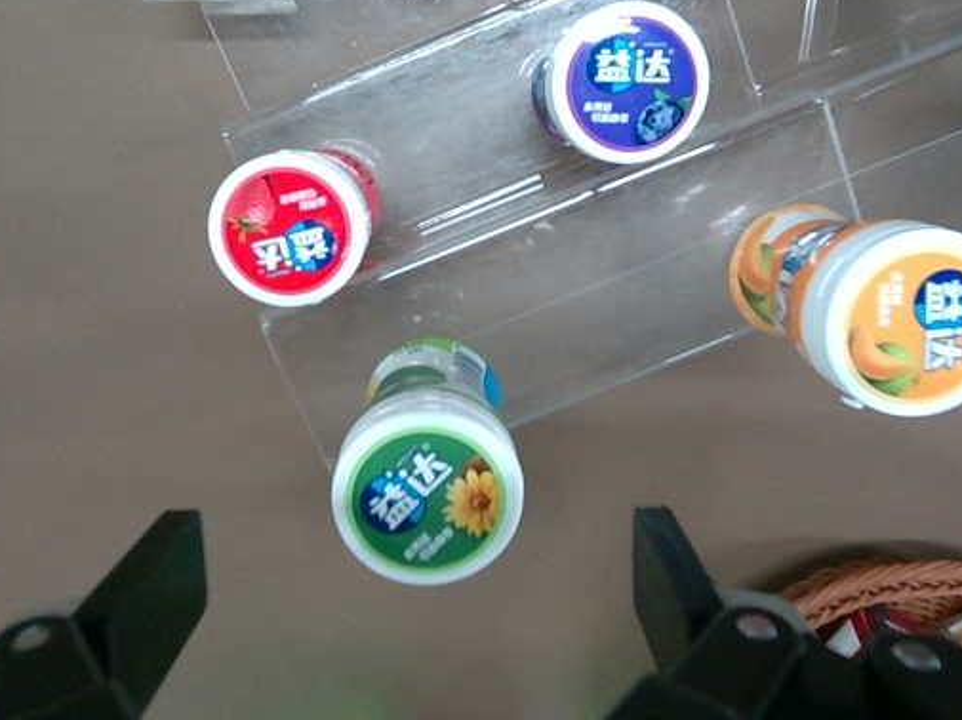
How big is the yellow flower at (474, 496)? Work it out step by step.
Physical size ~ 1.7 cm
Opposite edges: (468, 531), (479, 473)
Size in pixels = sqrt((479 - 468)**2 + (531 - 473)**2) = 59 px
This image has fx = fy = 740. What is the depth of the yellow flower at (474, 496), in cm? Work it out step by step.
Depth = focal length * physical size / size in pixels = 740 * 1.7 / 59 = 21.3 cm
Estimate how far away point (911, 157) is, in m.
0.396
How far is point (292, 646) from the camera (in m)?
0.471
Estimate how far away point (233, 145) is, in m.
0.416
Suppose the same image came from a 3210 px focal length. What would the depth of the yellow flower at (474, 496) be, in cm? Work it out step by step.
Depth = focal length * physical size / size in pixels = 3210 * 1.7 / 59 = 92.5 cm
